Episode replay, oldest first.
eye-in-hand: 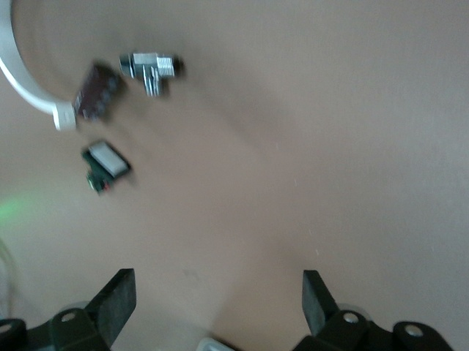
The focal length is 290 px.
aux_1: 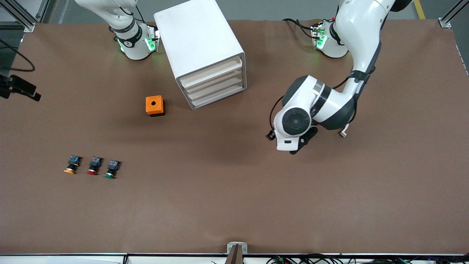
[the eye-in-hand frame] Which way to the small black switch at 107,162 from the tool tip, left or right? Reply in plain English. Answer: The small black switch at 107,162? left.
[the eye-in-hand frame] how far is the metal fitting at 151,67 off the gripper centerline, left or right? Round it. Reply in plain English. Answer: 7 cm left to line up with the metal fitting at 151,67.
